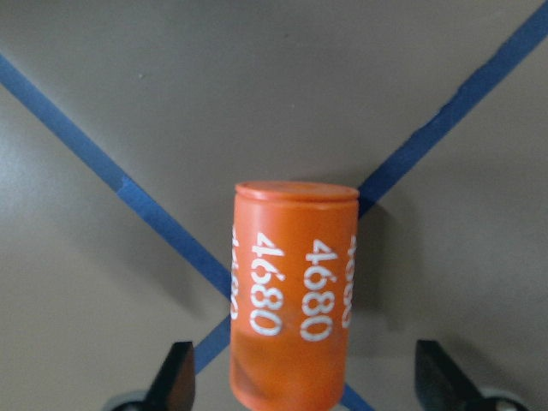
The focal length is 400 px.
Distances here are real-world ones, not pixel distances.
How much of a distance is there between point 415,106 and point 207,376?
153mm

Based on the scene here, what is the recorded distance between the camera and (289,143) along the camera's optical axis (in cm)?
16.7

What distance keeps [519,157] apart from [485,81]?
0.034 metres

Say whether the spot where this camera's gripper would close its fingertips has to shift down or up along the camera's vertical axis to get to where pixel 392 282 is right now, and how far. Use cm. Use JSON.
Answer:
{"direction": "up", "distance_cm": 2.4}

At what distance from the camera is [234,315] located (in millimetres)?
143

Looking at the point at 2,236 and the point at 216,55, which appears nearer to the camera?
the point at 216,55

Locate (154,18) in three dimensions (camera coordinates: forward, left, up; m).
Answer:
(0.165, 0.051, 0.078)

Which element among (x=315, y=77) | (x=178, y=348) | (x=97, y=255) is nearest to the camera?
(x=178, y=348)

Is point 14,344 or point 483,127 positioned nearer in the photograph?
point 483,127

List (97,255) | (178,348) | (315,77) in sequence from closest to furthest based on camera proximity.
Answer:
1. (178,348)
2. (315,77)
3. (97,255)

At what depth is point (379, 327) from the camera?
6.95 inches

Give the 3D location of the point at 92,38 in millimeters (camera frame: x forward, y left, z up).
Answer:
(168, 79, 71)

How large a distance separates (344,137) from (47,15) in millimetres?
137

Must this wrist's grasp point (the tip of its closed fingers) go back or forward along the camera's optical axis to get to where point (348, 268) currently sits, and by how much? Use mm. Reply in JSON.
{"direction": "back", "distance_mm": 24}

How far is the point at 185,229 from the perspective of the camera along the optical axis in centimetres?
17.7

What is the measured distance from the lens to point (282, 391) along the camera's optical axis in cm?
13.3

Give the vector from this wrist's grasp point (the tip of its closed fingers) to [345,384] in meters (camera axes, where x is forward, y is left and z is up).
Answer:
(0.022, -0.019, -0.024)

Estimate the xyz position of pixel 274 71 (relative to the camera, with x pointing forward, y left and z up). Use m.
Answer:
(0.163, 0.001, 0.055)

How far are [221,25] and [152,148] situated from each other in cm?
5.9

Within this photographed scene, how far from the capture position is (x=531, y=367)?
172mm

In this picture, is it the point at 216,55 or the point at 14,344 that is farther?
the point at 14,344

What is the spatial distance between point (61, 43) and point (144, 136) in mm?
53

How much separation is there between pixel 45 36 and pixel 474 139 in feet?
0.611

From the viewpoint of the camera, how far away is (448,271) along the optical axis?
0.170m

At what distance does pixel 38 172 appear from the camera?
179 millimetres

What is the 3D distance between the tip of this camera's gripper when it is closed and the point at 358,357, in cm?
3.3

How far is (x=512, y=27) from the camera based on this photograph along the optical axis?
15.2 cm
